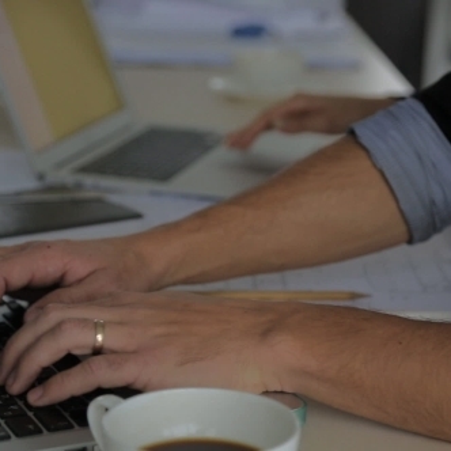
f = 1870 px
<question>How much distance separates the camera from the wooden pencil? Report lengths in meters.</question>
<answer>1.43 m</answer>
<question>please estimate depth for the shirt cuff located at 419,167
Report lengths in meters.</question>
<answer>1.53 m</answer>
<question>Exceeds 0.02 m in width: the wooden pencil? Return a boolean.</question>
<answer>false</answer>
